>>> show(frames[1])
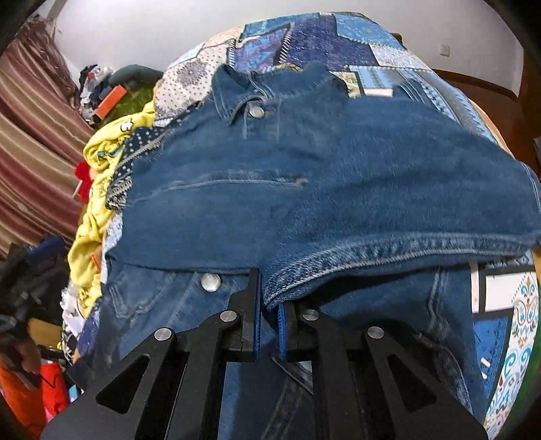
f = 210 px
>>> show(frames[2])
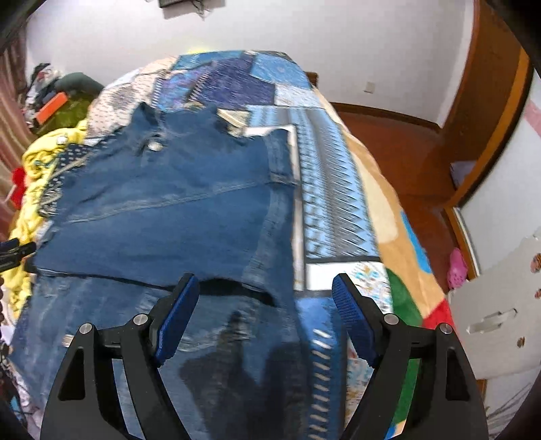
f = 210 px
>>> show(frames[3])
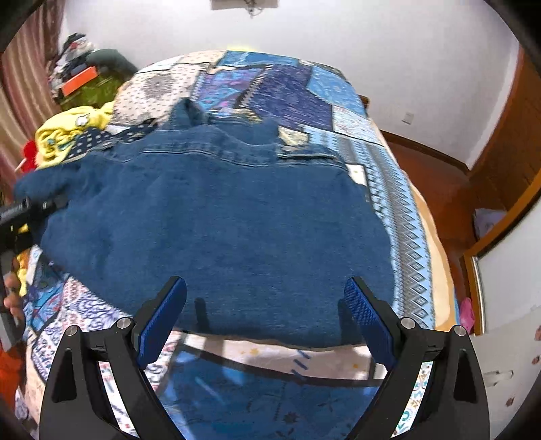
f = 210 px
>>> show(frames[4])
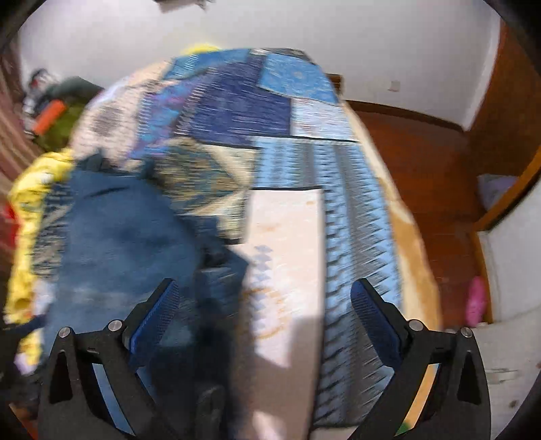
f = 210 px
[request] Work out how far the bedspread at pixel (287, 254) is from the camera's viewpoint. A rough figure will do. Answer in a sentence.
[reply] Its depth is about 22 cm.
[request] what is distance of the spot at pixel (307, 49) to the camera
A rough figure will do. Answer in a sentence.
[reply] That's 90 cm.
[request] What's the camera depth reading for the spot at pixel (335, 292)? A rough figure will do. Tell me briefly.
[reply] Roughly 19 cm.
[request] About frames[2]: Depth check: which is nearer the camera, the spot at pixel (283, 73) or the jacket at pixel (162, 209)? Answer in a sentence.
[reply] The closer one is the jacket at pixel (162, 209).
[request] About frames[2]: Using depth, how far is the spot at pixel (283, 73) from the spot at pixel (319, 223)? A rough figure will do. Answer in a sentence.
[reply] My estimate is 59 cm.
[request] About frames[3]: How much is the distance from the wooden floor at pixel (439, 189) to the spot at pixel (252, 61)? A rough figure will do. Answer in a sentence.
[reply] I get 145 cm.
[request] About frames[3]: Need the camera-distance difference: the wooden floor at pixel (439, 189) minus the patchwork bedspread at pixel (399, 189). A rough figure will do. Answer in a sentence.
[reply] I'd say 80 cm.
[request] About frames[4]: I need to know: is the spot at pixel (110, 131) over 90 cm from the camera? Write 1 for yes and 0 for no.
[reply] 0
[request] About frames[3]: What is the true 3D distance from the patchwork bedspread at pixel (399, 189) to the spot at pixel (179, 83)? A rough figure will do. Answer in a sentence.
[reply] The distance is about 62 cm.
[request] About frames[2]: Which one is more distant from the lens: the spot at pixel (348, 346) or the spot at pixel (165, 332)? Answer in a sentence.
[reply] The spot at pixel (348, 346) lies farther out.
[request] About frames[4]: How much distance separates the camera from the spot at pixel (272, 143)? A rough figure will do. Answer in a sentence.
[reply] I'd say 35 cm.
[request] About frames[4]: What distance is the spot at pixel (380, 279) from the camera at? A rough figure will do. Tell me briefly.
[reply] 19 cm, roughly.
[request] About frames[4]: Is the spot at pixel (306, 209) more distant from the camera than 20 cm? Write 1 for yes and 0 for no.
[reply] 1
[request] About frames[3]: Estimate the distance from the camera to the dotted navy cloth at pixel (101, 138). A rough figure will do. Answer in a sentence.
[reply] It's about 37 cm away.
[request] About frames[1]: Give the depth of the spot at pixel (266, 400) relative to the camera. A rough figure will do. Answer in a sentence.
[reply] The spot at pixel (266, 400) sits about 9 cm away.
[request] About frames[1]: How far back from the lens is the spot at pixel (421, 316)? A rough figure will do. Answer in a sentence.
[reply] I'd estimate 8 cm.
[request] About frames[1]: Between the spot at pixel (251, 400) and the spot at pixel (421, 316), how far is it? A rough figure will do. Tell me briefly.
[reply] roughly 11 cm
